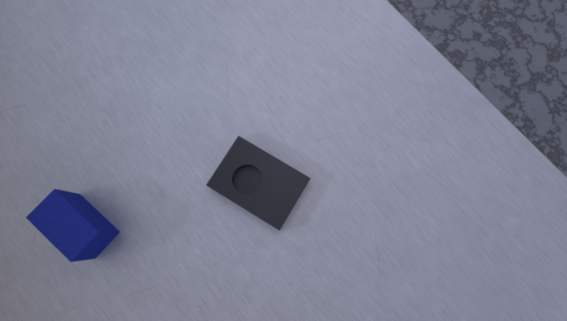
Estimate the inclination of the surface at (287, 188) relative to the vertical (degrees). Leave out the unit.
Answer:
90
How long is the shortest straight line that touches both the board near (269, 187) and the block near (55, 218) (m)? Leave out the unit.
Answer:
0.101
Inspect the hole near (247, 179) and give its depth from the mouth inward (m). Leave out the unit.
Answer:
0.011
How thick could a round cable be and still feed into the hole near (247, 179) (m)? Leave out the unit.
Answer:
0.031
